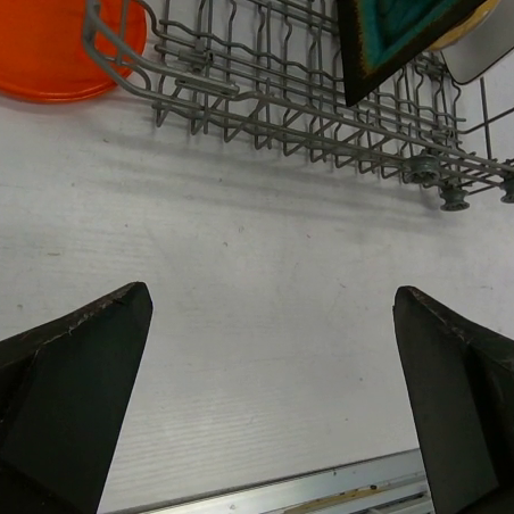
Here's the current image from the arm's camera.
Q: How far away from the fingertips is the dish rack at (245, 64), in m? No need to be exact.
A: 0.32 m, roughly.
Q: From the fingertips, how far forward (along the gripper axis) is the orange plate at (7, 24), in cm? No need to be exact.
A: Approx. 24 cm.
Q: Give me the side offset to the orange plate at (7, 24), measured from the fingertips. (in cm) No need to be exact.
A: About 20 cm left, I think.
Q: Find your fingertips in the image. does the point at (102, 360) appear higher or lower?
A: The point at (102, 360) is lower in the image.
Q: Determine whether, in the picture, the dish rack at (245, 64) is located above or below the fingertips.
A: In the picture, the dish rack at (245, 64) is above the fingertips.
